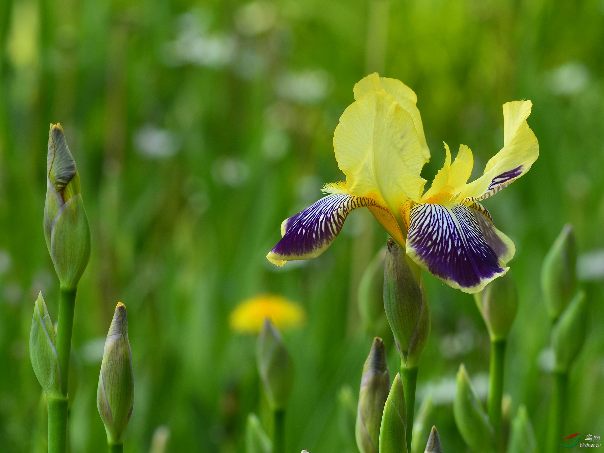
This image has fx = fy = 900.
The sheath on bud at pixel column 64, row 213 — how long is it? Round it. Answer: 6 centimeters
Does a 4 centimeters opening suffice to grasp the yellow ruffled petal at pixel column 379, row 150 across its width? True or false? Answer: true
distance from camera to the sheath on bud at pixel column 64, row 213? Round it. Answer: 30 centimeters
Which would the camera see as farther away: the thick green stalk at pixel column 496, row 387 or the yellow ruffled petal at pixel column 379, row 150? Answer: the thick green stalk
